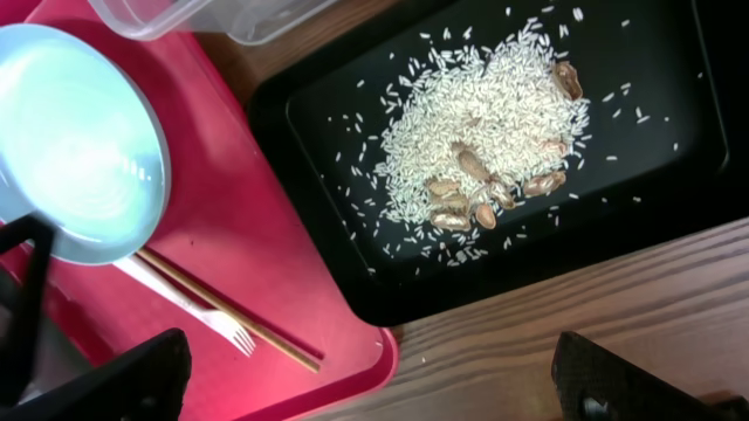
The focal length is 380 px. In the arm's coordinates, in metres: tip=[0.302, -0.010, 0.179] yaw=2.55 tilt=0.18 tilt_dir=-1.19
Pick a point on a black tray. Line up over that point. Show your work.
Black tray: pixel (648, 54)
Spot straight below the gripper: (411, 175)
Gap right in the image ≈ 0.137 m
Gap up in the image ≈ 0.080 m
Image right, in the arm's axes = (cos(yaw), sin(yaw)) = (cos(2.55), sin(2.55)) = (-0.830, 0.558)
Image up, in the arm's axes = (-sin(yaw), cos(yaw)) = (-0.558, -0.830)
Move = gap right × image right + gap up × image up = 0.137 × (-0.830, 0.558) + 0.080 × (-0.558, -0.830) = (-0.158, 0.010) m
Target = tip + move = (0.302, -0.010) + (-0.158, 0.010) = (0.144, 0.000) m
Distance to move = √((-0.158)² + 0.010²) = 0.158 m
Already lined up (within 0.02 m)? 0.158 ≥ 0.02, so no
